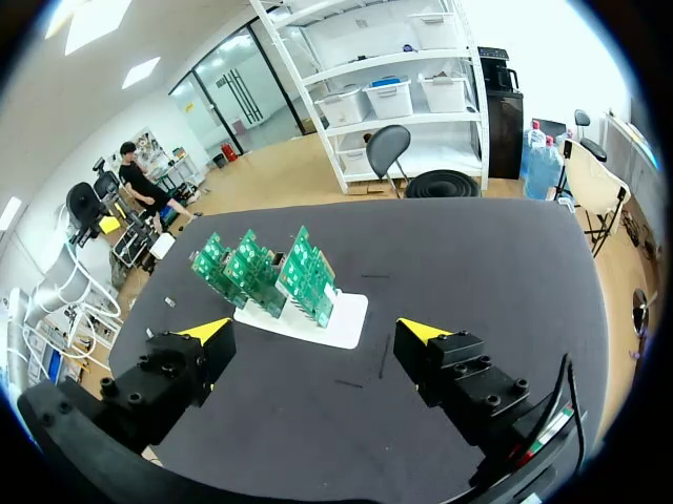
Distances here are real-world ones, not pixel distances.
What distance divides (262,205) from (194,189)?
222.7cm

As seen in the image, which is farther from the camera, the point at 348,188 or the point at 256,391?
the point at 348,188

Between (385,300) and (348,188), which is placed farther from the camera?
(348,188)

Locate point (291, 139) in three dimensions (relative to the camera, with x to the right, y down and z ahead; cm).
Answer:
(-52.3, -179.4, 341.8)

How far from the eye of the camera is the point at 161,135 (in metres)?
3.060

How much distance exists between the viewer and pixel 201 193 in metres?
3.443

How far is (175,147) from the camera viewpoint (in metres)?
3.381

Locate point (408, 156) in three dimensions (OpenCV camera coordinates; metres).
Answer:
(0.666, -0.691, 1.544)

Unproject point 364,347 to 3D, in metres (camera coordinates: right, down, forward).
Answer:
(0.052, 0.127, 0.254)

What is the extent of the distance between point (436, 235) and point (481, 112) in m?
1.205

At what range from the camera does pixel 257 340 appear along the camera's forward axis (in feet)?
1.046

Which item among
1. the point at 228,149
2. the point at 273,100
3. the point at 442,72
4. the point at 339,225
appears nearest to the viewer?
the point at 339,225

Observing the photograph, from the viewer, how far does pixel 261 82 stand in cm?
268.5

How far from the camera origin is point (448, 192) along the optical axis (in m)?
0.698

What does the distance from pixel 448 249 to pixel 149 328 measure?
2.357 feet

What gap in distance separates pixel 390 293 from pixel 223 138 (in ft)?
15.109

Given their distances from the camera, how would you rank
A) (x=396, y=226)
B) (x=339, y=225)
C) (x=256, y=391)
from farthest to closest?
1. (x=339, y=225)
2. (x=396, y=226)
3. (x=256, y=391)

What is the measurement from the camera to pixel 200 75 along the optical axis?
8.674 feet

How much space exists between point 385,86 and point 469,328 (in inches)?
51.11

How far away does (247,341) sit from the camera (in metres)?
0.324

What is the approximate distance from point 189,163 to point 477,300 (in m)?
4.808

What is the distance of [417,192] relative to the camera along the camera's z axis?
0.759 m
